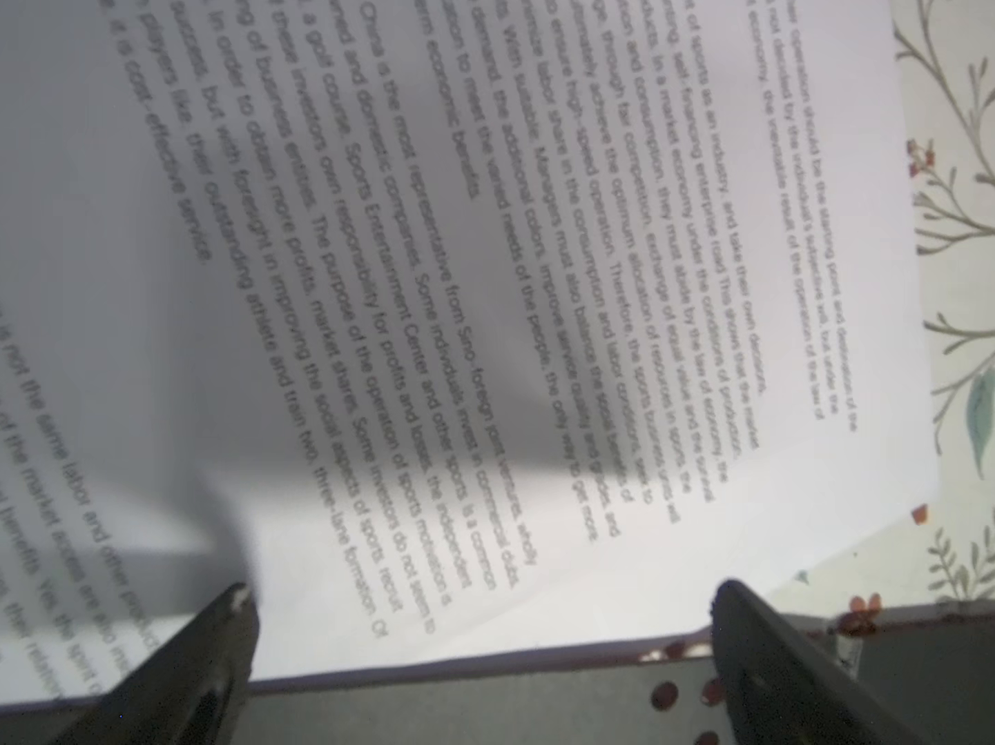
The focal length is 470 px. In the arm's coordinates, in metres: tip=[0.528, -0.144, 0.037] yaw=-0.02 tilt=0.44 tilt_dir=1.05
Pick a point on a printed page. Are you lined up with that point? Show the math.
Printed page: at (369, 272)
Where the gripper would land: (463, 564)
Gap right in the picture ≈ -0.020 m
Gap up in the picture ≈ 0.064 m
Picture right, in the arm's axes = (cos(yaw), sin(yaw)) = (cos(-0.02), sin(-0.02)) = (1.000, -0.020)
Picture up, in the arm's axes = (-sin(yaw), cos(yaw)) = (0.020, 1.000)
Move = gap right × picture right + gap up × picture up = -0.020 × (1.000, -0.020) + 0.064 × (0.020, 1.000) = (-0.019, 0.064) m
Goal = tip + move = (0.528, -0.144) + (-0.019, 0.064) = (0.509, -0.080) m
Distance to move = √((-0.019)² + 0.064²) = 0.067 m
Lined up (within 0.02 m)? 0.067 ≥ 0.02, so no
